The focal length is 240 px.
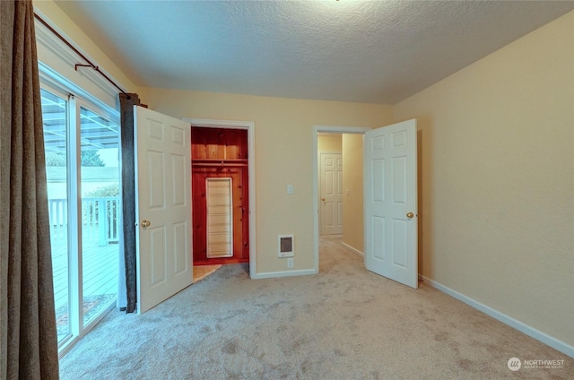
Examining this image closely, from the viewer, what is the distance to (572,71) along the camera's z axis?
162 cm

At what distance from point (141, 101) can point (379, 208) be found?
3.22 meters

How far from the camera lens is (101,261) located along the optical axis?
262 cm

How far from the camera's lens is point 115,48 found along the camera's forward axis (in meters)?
1.99

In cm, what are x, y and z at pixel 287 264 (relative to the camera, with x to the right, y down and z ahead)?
(1, 100, 317)

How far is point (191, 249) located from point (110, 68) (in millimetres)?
2013

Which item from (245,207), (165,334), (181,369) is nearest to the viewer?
(181,369)

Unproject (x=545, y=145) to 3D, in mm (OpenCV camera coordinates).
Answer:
(1932, -332, 1774)

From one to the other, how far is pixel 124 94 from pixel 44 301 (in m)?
1.87

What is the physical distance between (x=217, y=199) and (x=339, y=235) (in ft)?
10.7

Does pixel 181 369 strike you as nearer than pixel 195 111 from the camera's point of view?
Yes

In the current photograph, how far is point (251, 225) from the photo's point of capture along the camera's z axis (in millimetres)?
3059

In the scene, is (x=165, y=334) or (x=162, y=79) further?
(x=162, y=79)

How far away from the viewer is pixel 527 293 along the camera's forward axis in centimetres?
190

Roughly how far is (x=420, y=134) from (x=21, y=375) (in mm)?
3735

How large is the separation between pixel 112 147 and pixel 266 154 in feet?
5.43

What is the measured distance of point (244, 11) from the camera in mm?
1576

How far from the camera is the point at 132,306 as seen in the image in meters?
2.24

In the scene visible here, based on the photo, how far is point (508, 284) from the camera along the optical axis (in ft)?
6.66

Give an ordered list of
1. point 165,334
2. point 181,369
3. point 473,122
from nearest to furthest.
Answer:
point 181,369, point 165,334, point 473,122

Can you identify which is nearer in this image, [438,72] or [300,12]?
[300,12]

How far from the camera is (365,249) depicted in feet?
11.1

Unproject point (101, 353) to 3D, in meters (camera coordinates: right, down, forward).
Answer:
(-1.32, 1.17, 1.70)
